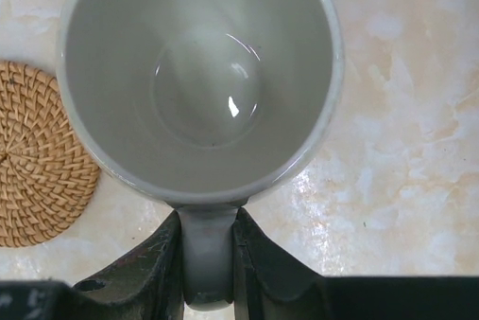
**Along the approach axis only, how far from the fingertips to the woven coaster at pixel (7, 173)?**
4.3 centimetres ahead.

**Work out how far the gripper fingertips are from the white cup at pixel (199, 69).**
Approximately 6.6 centimetres.

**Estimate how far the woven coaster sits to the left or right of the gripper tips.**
Just about 10.9 centimetres left.

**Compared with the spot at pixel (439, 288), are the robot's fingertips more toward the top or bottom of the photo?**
The robot's fingertips are closer to the top edge than the spot at pixel (439, 288).

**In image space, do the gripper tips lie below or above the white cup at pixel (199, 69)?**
In the photo, the gripper tips are below the white cup at pixel (199, 69).

